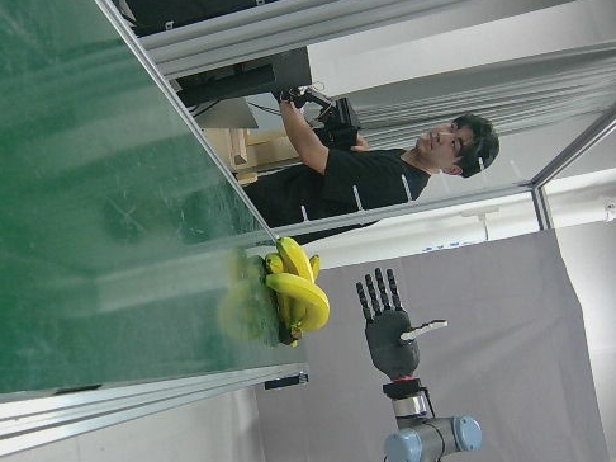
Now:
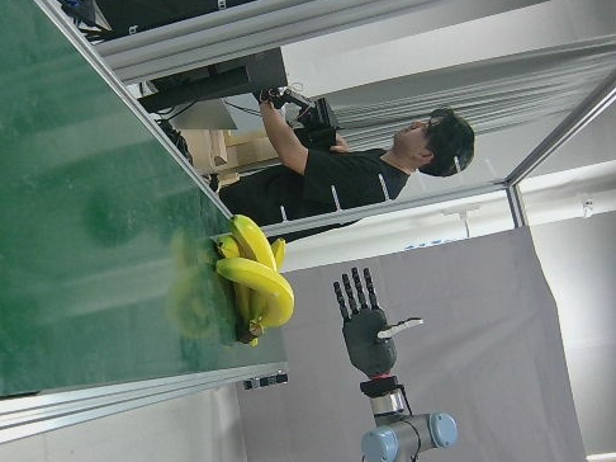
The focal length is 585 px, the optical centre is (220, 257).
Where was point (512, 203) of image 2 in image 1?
[537, 205]
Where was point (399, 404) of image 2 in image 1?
[422, 406]
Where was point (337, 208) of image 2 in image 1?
[359, 209]
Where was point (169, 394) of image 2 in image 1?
[201, 391]
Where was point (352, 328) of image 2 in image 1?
[375, 329]
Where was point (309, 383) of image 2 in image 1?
[329, 385]
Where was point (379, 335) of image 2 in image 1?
[403, 337]
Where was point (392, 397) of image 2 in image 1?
[415, 400]
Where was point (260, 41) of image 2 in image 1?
[291, 38]
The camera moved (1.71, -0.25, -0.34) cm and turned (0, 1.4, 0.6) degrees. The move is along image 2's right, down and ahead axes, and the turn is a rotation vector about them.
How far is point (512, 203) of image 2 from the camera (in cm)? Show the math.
In image 1: (537, 205)
Lens distortion: small
Without the rotation = (537, 205) rotated by (0, -1.4, -0.6) degrees = (518, 202)
Disparity in x = 518 - 512 = 6 px, too small to triangulate
Depth ≈ 159.5 cm
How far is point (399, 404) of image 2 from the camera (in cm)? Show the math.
In image 1: (422, 406)
Lens distortion: small
Without the rotation = (422, 406) rotated by (0, -1.4, -0.6) degrees = (408, 403)
Disparity in x = 408 - 399 = 9 px, too small to triangulate
Depth ≈ 127.7 cm
